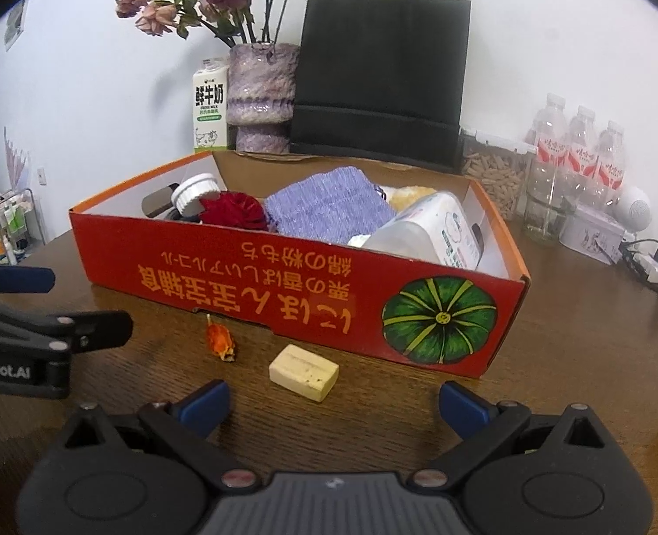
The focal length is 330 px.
Find out if the dark wood-grain tabletop near (576, 331) is farther than 11 centimetres from the camera
Format: JSON
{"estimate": true}
I'd like to know the distance between the small crumpled orange-red wrapper near (220, 340) and the pale cream rectangular block near (303, 373). Report lengths in cm. Format: JSON
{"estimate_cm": 5.4}
What is the distance between the camera and the surface at (243, 108), in cm? Format: JSON
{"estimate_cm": 48.7}
